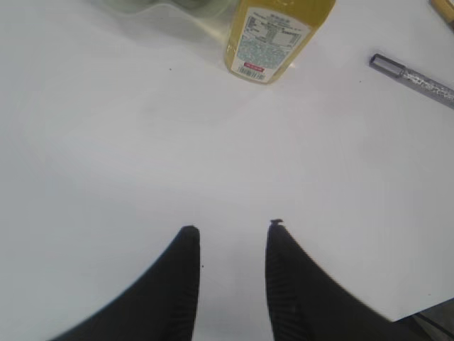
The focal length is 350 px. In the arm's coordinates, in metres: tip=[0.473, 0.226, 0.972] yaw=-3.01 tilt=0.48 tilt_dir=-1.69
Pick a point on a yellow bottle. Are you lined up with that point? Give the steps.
Yellow bottle: pixel (272, 30)
Going straight down, the gripper lands at: (202, 215)
Gap right in the picture ~ 0.039 m
Gap up in the picture ~ 0.130 m
Picture right, in the arm's axes = (cos(yaw), sin(yaw)) = (cos(-3.01), sin(-3.01)) = (-0.991, -0.131)
Picture up, in the arm's axes = (-sin(yaw), cos(yaw)) = (0.131, -0.991)
Move = gap right * picture right + gap up * picture up = 0.039 * (-0.991, -0.131) + 0.130 * (0.131, -0.991) = (-0.022, -0.134) m
Goal = tip + move = (0.473, 0.226) + (-0.022, -0.134) = (0.451, 0.092) m
Distance to move = sqrt((-0.022)**2 + (-0.134)**2) = 0.136 m
Lined up (within 0.02 m)? 0.136 >= 0.02, so no
